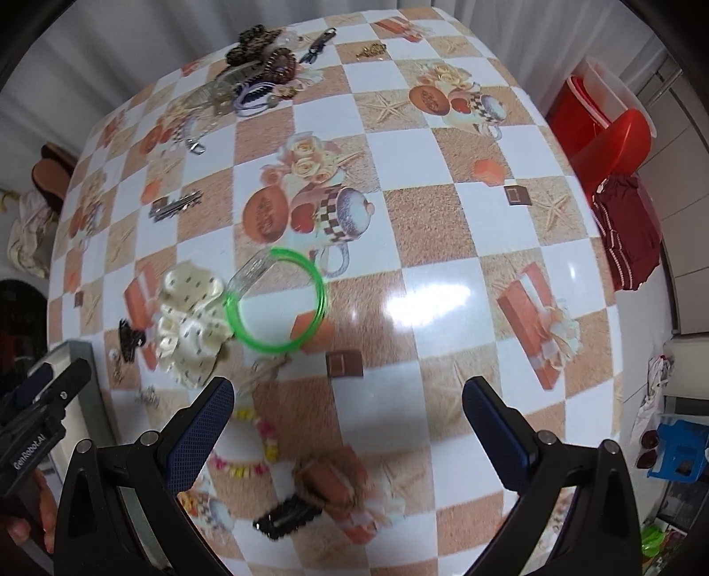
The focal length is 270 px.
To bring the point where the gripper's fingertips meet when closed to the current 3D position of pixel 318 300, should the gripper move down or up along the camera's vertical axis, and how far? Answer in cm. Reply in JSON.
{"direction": "up", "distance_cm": 3.8}

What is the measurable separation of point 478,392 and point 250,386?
0.537ft

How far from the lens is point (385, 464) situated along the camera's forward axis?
17.7cm

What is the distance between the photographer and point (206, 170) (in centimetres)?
22.5

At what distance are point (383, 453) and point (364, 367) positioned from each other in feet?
0.222

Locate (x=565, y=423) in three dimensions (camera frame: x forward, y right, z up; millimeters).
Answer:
(162, 188, -105)

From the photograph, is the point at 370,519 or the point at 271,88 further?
the point at 271,88

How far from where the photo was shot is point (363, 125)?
0.215m

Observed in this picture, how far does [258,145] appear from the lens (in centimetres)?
22.3

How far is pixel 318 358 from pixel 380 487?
0.372ft

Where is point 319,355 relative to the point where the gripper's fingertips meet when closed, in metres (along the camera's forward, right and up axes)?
(0.063, -0.021, -0.001)

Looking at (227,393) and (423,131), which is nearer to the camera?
(227,393)

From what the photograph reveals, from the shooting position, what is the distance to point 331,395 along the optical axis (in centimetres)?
18.8

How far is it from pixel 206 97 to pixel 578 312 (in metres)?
0.458

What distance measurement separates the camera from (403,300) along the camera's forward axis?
192 millimetres

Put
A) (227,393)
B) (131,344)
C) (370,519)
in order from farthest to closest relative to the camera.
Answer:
1. (131,344)
2. (370,519)
3. (227,393)

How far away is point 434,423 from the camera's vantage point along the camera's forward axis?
0.179 m

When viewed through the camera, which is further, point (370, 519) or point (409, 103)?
point (409, 103)

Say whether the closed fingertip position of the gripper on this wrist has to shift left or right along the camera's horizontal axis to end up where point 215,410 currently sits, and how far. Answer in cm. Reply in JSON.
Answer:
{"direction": "left", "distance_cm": 5.2}

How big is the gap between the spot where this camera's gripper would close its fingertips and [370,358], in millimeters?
62

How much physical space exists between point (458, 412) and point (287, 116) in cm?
30.8

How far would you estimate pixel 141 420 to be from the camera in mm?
197

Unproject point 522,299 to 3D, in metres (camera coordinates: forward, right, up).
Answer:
(0.183, 0.137, 0.002)

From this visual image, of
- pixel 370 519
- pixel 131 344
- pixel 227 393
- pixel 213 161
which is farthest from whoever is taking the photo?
pixel 213 161

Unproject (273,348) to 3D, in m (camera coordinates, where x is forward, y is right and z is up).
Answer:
(0.194, -0.055, -0.034)

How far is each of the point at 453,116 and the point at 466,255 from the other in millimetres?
150

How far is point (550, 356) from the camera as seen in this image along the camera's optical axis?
173 mm
